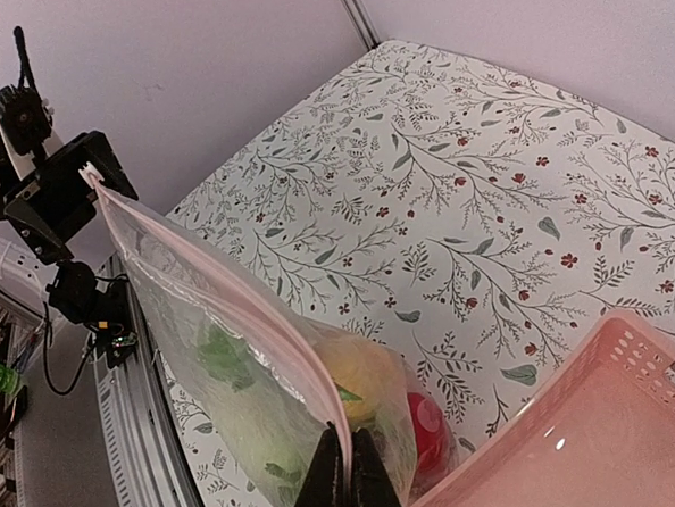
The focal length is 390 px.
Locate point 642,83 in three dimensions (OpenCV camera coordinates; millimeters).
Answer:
(375, -206, 340)

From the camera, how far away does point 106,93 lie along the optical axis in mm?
598

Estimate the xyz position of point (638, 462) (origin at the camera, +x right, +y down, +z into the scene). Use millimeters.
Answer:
(240, 170, 214)

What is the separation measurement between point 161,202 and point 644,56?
2.890ft

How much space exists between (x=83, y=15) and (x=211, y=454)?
0.73m

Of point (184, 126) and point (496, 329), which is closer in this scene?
point (496, 329)

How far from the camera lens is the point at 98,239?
75.0cm

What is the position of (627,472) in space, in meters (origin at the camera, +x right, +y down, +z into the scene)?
(0.231, 0.177, 0.215)

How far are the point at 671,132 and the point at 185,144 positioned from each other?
2.745 feet

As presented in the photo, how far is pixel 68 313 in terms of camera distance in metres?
0.52

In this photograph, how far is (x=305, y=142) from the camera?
0.66m

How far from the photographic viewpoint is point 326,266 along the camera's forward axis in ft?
1.57

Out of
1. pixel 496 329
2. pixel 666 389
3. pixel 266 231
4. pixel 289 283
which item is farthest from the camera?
pixel 266 231

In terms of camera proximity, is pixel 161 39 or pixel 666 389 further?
pixel 161 39

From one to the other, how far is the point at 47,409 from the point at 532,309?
86.6cm

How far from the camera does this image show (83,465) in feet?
1.55

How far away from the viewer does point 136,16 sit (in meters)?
0.55

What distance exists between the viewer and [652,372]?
0.702ft

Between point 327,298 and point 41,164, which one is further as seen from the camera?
point 327,298

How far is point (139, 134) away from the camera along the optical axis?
67.5 cm

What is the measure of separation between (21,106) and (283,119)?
0.58 m

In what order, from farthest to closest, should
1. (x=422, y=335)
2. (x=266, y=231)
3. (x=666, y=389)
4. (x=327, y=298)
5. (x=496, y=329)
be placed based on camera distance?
(x=266, y=231)
(x=327, y=298)
(x=422, y=335)
(x=496, y=329)
(x=666, y=389)

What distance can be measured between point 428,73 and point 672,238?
0.48m
